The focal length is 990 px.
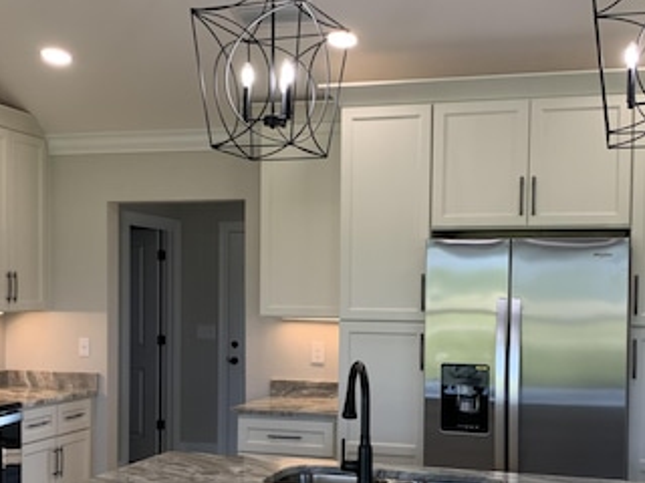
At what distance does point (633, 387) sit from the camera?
4.32 m

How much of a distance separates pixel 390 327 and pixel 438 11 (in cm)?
143

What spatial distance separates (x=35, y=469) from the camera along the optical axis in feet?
16.9

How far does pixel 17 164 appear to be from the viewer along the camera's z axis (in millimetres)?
5610

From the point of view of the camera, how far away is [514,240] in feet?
14.2

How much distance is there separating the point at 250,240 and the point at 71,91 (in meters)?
1.27

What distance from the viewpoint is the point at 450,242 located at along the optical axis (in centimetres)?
441

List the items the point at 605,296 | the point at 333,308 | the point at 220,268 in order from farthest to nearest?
the point at 220,268 > the point at 333,308 > the point at 605,296

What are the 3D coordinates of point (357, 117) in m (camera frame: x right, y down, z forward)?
(0.17, -0.58, 4.74)

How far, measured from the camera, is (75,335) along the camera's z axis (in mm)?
5860

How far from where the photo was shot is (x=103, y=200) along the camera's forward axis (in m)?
5.88

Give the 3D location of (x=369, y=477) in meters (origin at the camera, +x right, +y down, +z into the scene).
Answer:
(0.13, 0.67, 2.74)

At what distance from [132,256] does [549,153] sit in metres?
4.25

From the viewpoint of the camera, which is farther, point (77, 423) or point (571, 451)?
point (77, 423)

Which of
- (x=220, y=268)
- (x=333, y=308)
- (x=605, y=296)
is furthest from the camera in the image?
(x=220, y=268)

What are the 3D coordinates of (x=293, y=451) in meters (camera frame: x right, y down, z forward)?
(-0.15, 1.05, 4.83)

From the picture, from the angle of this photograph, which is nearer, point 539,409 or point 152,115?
point 539,409

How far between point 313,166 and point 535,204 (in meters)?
1.19

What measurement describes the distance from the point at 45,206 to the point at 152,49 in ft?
4.82

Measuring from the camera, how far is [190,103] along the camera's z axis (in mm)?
5451

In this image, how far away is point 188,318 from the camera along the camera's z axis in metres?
8.09

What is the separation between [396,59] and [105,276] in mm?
2198

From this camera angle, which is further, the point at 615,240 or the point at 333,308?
the point at 333,308
